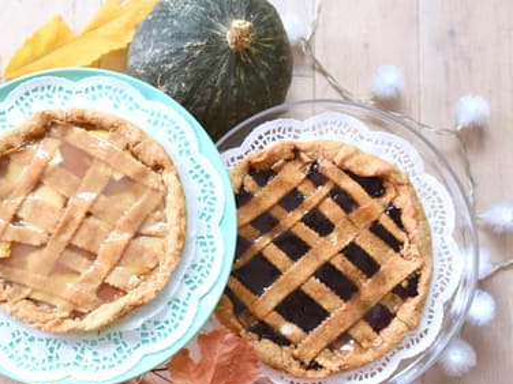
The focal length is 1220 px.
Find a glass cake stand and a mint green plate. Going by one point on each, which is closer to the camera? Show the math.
Glass cake stand: at (449, 266), depth ≈ 106.0 cm
Mint green plate: at (133, 330), depth ≈ 93.6 cm
Depths: 93.6 < 106.0
Answer: mint green plate
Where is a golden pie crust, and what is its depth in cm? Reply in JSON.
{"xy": [326, 258], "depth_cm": 104.8}
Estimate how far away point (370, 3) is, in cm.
114.9
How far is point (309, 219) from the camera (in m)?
1.054
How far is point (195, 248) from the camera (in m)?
0.941
